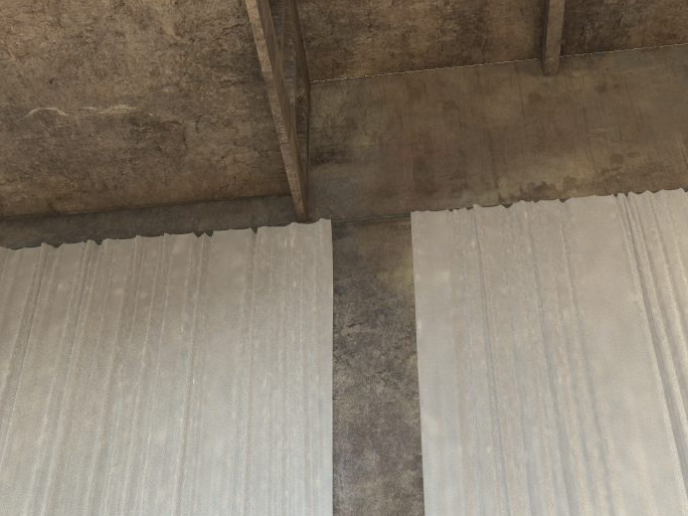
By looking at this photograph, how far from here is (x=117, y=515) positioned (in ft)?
28.9

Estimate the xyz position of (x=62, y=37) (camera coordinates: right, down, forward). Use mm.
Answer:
(-2999, -2308, 10079)

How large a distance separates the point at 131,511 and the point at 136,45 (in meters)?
5.00

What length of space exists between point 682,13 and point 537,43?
1925mm

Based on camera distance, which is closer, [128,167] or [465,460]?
[465,460]

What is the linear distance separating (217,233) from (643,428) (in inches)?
221

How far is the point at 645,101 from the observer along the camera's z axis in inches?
477

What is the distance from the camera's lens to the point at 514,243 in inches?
414

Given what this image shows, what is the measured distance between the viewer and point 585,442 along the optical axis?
8.68 metres

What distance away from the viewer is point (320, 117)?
1270cm

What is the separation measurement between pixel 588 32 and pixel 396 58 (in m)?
2.64

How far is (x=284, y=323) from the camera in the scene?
33.3 ft

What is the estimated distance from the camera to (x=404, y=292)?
10468 mm

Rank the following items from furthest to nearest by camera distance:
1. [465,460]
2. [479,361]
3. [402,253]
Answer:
[402,253] > [479,361] > [465,460]

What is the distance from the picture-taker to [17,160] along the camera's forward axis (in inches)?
447

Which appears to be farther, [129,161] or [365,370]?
[129,161]

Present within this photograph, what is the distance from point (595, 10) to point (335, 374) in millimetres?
6266

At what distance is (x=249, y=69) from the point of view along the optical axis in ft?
34.0

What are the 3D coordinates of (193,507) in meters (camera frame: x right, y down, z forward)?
(-1.54, 2.52, 8.76)

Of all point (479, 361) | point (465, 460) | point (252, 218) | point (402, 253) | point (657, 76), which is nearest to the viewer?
point (465, 460)

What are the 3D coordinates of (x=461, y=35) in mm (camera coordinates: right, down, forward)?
(1606, -2980, 12673)

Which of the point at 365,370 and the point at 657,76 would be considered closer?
the point at 365,370

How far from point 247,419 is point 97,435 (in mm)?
1665
